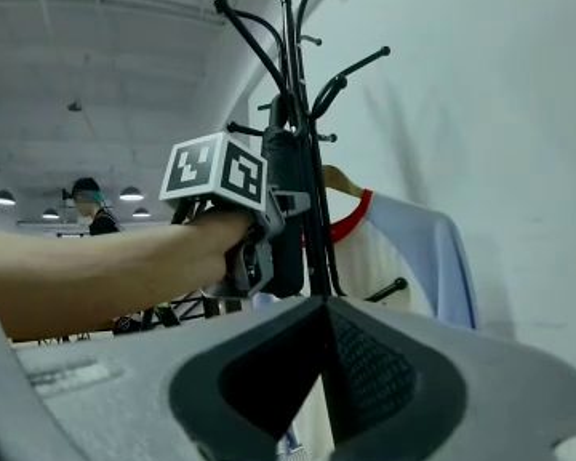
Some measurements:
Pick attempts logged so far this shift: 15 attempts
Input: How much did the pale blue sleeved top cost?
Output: Can't tell from the photo.
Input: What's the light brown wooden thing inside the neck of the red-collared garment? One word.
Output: Hanger
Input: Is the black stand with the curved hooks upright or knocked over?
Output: It's standing upright.
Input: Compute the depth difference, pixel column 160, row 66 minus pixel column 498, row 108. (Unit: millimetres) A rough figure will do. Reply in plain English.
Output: Along the optical axis, pixel column 160, row 66 is offset behind pixel column 498, row 108 by 2481 mm.
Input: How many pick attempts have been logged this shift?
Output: 15 attempts
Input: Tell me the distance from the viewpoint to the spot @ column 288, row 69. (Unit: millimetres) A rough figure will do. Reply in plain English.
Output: The camera sees the spot @ column 288, row 69 at a depth of 409 mm.
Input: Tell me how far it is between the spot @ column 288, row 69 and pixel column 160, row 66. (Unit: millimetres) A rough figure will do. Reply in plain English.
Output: Between the spot @ column 288, row 69 and pixel column 160, row 66, the distance is 3616 mm.
